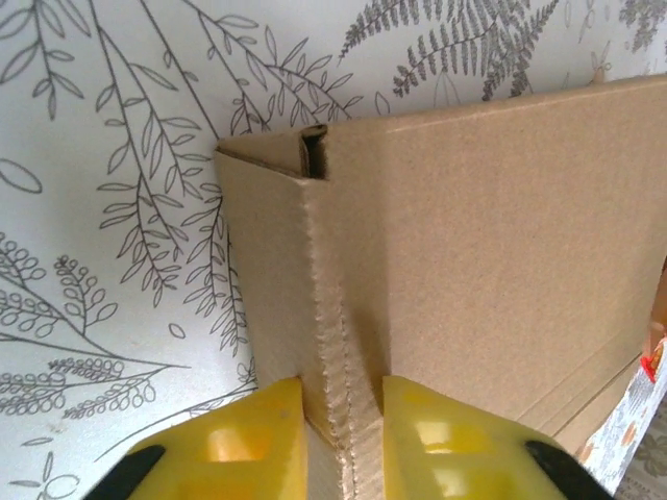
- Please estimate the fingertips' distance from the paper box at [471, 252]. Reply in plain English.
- Measured from the fingertips, the paper box at [471, 252] is 48 mm away.
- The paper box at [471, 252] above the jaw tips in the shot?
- Yes.
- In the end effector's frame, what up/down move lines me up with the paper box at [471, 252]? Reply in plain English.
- The TCP, moving up or down in the gripper's frame to center on the paper box at [471, 252], needs to go 26 mm up.
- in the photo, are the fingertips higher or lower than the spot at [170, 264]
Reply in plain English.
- In the photo, the fingertips appear lower than the spot at [170, 264].
